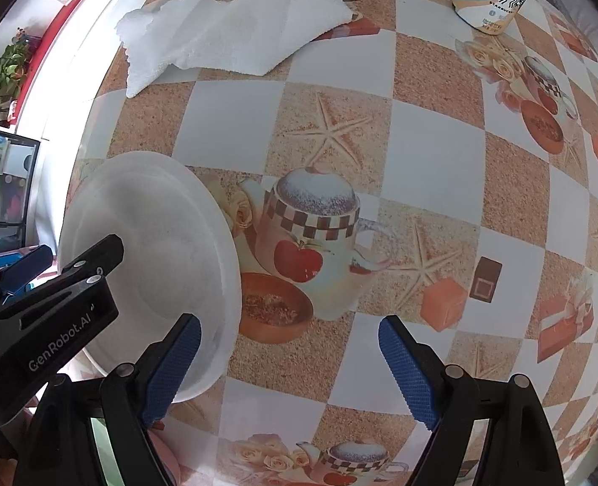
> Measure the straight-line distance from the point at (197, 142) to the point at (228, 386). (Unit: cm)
17.7cm
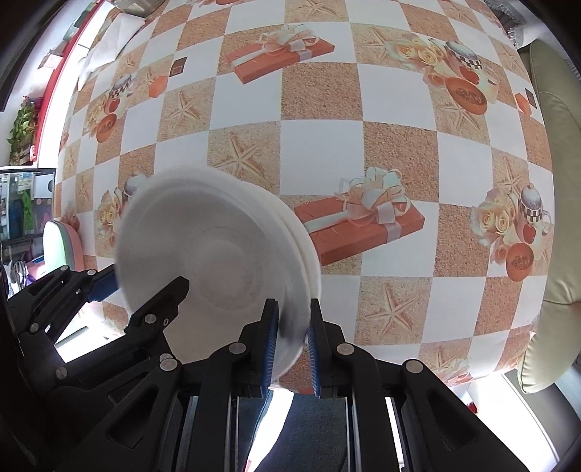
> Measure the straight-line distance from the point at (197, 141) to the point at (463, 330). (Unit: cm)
33.4cm
